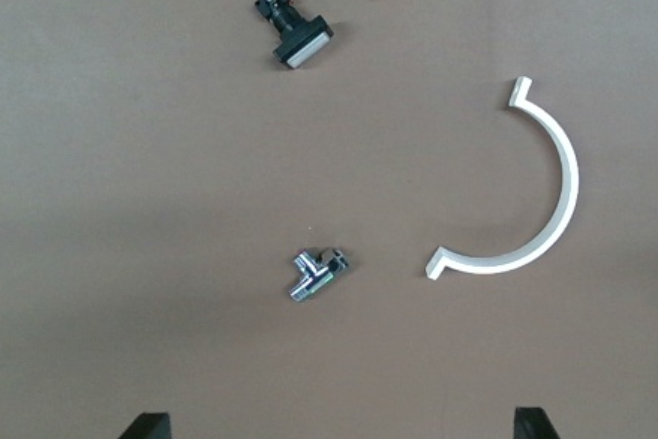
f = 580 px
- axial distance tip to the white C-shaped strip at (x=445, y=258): 36cm
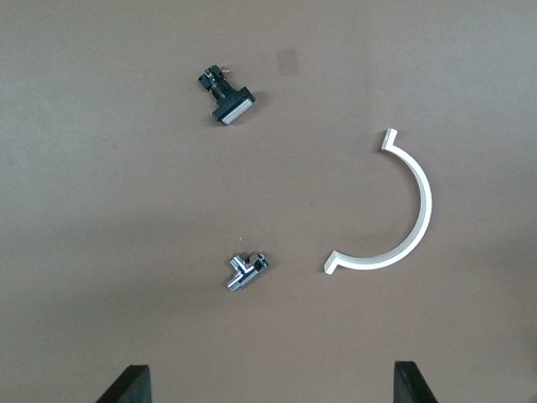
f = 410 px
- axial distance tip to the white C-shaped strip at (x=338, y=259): 36cm
